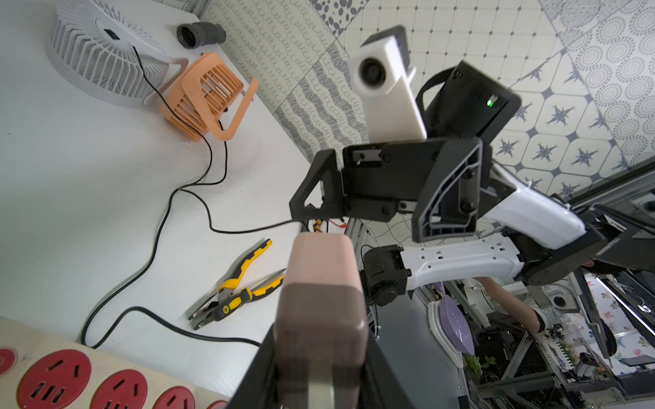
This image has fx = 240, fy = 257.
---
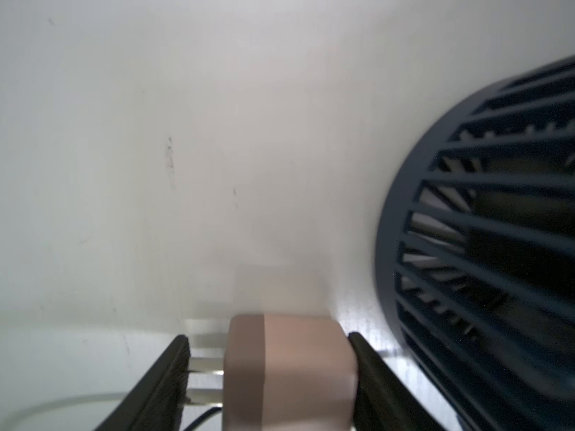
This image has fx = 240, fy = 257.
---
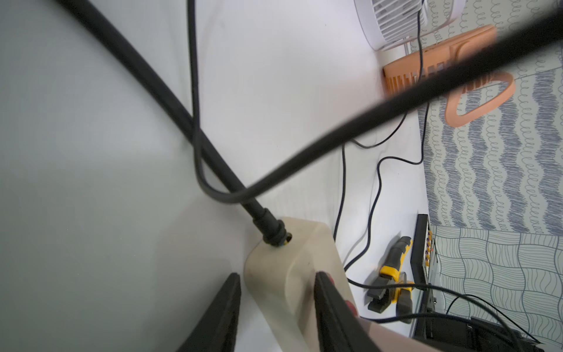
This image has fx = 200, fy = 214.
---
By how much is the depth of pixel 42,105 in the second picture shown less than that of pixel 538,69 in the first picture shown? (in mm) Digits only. 459
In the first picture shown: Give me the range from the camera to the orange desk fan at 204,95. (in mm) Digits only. 348
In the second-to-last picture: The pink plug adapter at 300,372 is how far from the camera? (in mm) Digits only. 74
